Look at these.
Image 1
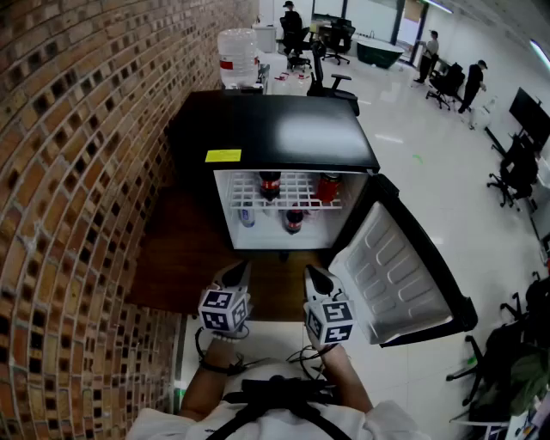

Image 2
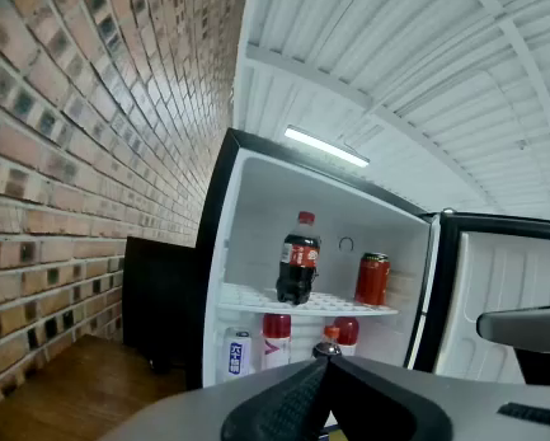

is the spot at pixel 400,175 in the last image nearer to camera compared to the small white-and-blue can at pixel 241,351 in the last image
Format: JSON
{"estimate": false}
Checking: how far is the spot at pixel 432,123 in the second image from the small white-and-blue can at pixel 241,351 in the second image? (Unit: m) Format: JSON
{"estimate_m": 2.54}
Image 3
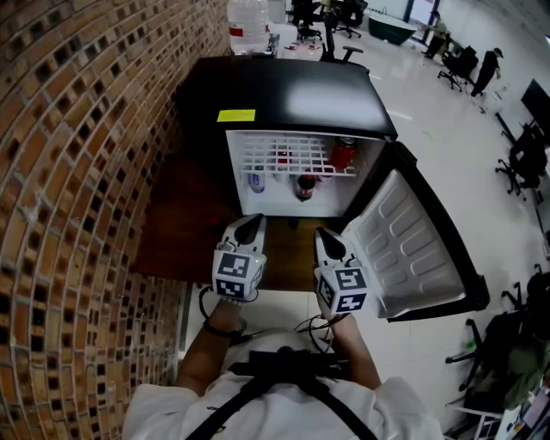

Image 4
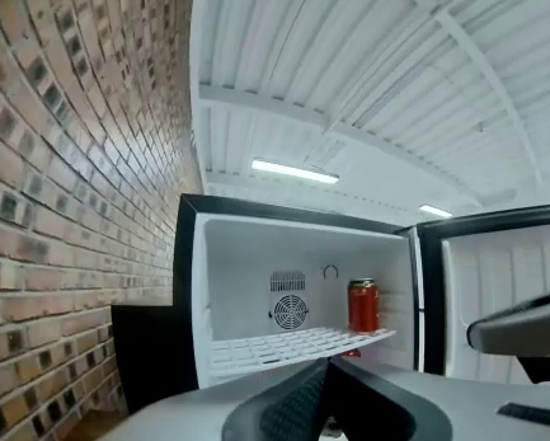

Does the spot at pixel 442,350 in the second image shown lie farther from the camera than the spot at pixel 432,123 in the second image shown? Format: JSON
{"estimate": false}
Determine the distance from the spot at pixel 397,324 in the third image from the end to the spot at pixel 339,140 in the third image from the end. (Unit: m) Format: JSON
{"estimate_m": 2.50}
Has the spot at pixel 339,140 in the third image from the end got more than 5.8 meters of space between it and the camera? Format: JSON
{"estimate": false}
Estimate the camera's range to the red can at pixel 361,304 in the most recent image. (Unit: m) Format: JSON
{"estimate_m": 0.32}
